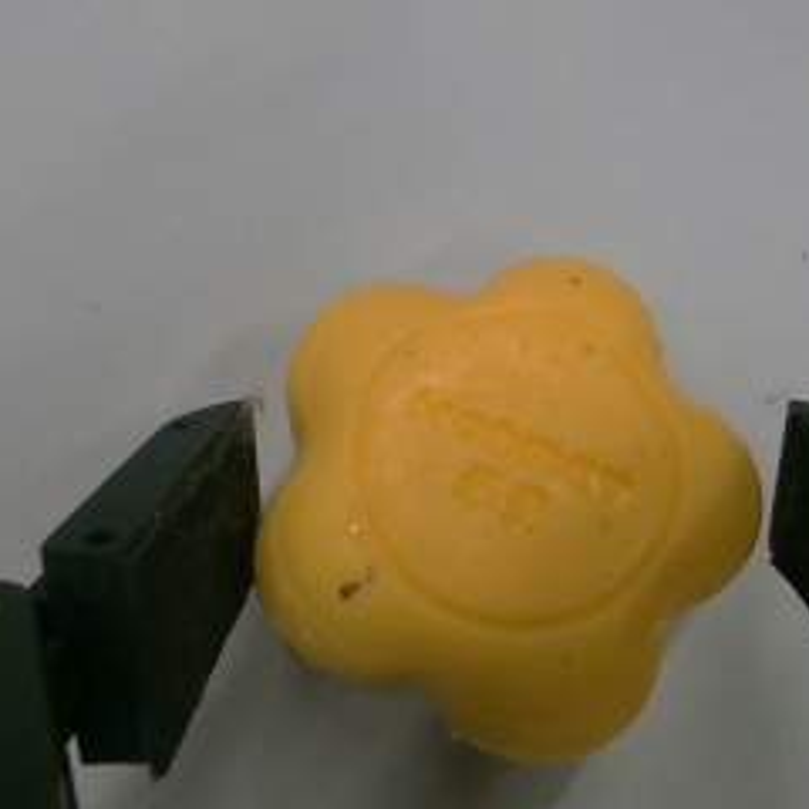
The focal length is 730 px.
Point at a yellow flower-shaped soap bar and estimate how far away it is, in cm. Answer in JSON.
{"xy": [514, 510], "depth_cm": 7.3}
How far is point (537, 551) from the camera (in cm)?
7.2
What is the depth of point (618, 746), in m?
0.12
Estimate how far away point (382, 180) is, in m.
0.14
